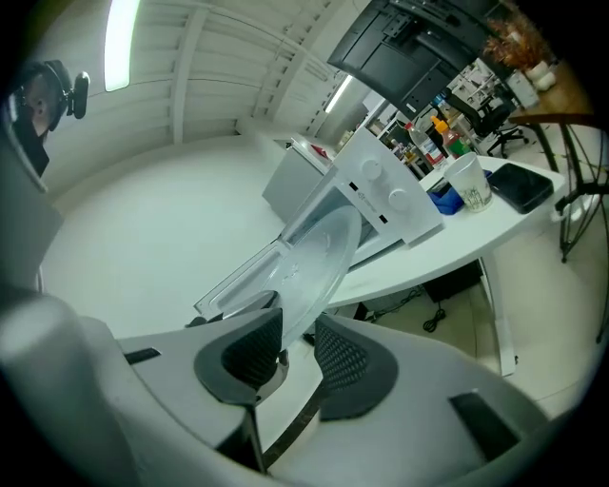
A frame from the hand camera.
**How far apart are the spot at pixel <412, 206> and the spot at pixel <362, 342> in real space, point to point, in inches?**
~11.3 inches

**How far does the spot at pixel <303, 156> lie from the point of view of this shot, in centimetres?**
~94.2 centimetres

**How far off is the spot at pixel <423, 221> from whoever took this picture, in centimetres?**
~24.2 centimetres

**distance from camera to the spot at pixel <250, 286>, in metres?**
~0.424 metres

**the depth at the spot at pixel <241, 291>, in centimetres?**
~40.4 centimetres

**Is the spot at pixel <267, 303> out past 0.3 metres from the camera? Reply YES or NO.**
NO

